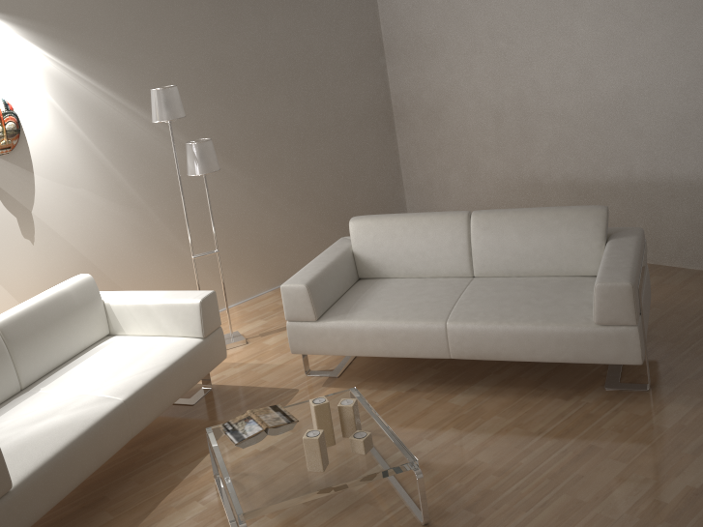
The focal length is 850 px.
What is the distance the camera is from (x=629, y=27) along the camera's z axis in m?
5.32

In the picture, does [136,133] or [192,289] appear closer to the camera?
[136,133]

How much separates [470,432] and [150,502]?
1437 mm

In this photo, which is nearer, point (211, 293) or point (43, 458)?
point (43, 458)

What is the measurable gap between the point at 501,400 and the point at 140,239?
8.52 feet

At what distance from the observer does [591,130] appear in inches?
227

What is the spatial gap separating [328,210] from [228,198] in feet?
3.15

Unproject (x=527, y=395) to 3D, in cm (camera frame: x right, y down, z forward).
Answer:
(84, 62, 428)

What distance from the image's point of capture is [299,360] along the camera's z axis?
5.07 meters

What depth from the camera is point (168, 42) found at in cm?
550

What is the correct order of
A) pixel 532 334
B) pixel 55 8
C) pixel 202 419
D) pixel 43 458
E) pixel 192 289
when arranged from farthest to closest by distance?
pixel 192 289 > pixel 55 8 > pixel 202 419 > pixel 532 334 > pixel 43 458

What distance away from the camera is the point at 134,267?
18.3 ft

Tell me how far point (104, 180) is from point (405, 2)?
111 inches

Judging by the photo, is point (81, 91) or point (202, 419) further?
point (81, 91)

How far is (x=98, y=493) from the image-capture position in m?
3.95

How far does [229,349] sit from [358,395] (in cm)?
163

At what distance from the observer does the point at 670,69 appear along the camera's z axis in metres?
5.23

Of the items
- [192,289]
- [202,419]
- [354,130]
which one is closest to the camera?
[202,419]

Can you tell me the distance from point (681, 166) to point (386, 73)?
2.53 meters

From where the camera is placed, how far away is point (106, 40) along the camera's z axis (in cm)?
519

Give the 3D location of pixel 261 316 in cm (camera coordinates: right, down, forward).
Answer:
(-61, 35, 586)

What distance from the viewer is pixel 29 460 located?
3472mm

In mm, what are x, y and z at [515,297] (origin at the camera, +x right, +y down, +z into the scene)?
(825, 160, 4397)
